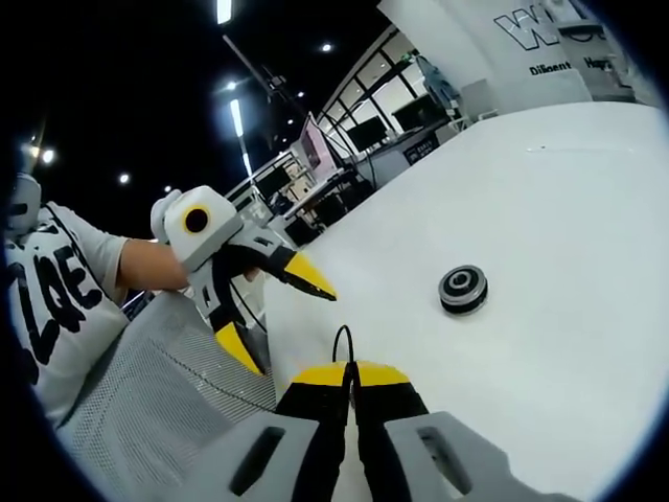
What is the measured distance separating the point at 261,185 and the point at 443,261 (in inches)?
152.71

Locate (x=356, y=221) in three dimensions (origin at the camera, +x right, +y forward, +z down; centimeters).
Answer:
(3.1, 54.9, -8.8)

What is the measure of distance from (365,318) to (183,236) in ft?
0.658

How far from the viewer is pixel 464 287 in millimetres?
153

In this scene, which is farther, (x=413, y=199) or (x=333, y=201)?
(x=333, y=201)

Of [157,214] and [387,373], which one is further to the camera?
[157,214]

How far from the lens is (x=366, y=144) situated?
252.5cm

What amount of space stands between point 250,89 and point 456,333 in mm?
3746

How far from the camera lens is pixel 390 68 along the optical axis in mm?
2700

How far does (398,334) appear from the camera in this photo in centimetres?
18.4

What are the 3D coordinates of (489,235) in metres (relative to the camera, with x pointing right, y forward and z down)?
(0.159, 0.205, -0.022)

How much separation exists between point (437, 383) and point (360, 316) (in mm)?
126

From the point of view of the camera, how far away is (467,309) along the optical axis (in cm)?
15.0

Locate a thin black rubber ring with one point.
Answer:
[342,337]

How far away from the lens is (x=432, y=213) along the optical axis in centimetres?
33.5

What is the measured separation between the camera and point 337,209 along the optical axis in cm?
347.0

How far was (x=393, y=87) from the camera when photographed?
9.833ft

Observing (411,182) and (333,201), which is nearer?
(411,182)
